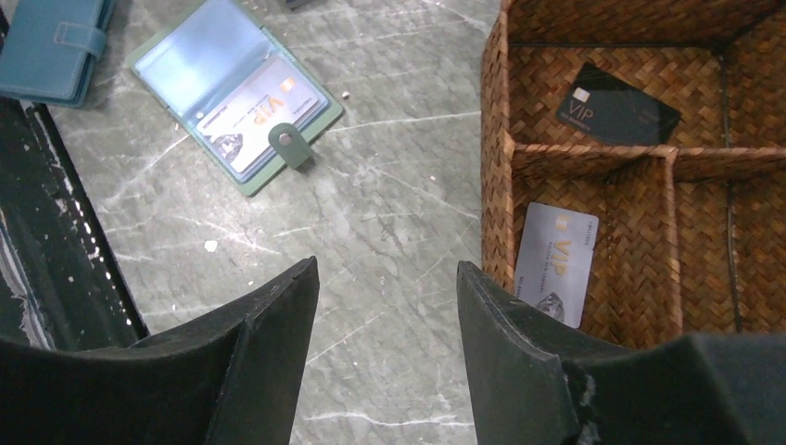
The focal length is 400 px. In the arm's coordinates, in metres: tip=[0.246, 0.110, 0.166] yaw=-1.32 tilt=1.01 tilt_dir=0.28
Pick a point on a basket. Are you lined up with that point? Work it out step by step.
Basket: at (686, 198)
Spot straight below the gripper: (401, 274)
Gap right in the image ≈ 0.219 m
Gap up in the image ≈ 0.058 m
Image right, in the arm's axes = (cos(yaw), sin(yaw)) = (cos(-1.32), sin(-1.32)) = (0.248, -0.969)
Image up, in the arm's axes = (-sin(yaw), cos(yaw)) = (0.969, 0.248)
Move = gap right * image right + gap up * image up = 0.219 * (0.248, -0.969) + 0.058 * (0.969, 0.248) = (0.111, -0.198) m
Target = tip + move = (0.246, 0.110) + (0.111, -0.198) = (0.357, -0.088) m
Distance to move = sqrt(0.111^2 + (-0.198)^2) = 0.227 m
Lined up (within 0.02 m)? 0.227 >= 0.02, so no
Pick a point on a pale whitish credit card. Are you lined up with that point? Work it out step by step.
Pale whitish credit card: at (273, 99)
Spot straight below the gripper: (401, 274)
Gap right in the image ≈ -0.101 m
Gap up in the image ≈ 0.136 m
Image right, in the arm's axes = (cos(yaw), sin(yaw)) = (cos(-1.32), sin(-1.32)) = (0.248, -0.969)
Image up, in the arm's axes = (-sin(yaw), cos(yaw)) = (0.969, 0.248)
Move = gap right * image right + gap up * image up = -0.101 * (0.248, -0.969) + 0.136 * (0.969, 0.248) = (0.107, 0.132) m
Target = tip + move = (0.246, 0.110) + (0.107, 0.132) = (0.353, 0.242) m
Distance to move = sqrt(0.107^2 + 0.132^2) = 0.170 m
Lined up (within 0.02 m)? 0.170 >= 0.02, so no
